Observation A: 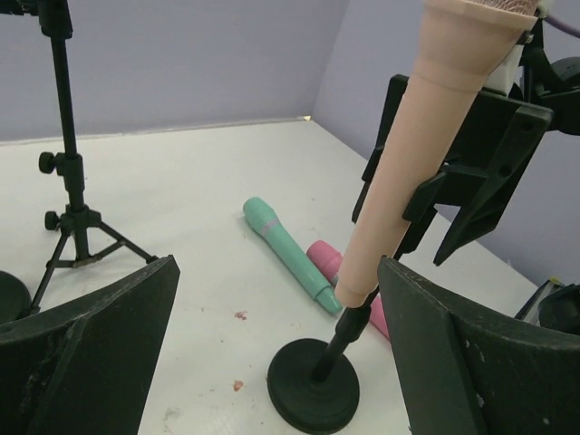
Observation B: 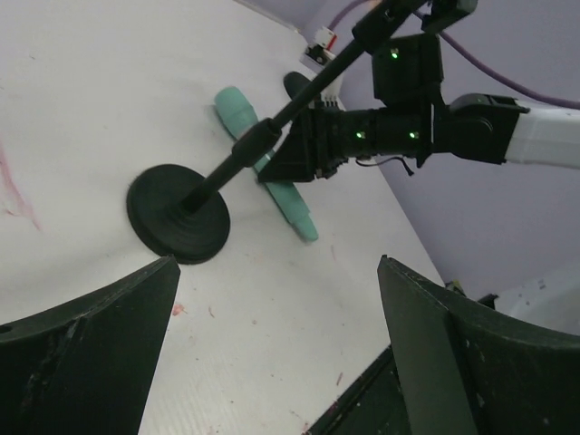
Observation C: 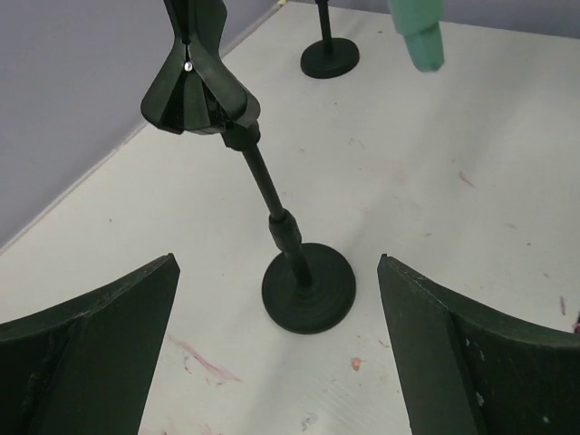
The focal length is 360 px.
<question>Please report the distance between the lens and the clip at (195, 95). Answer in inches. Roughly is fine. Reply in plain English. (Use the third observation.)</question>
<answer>The clip at (195, 95) appears at a camera distance of 6 inches.</answer>
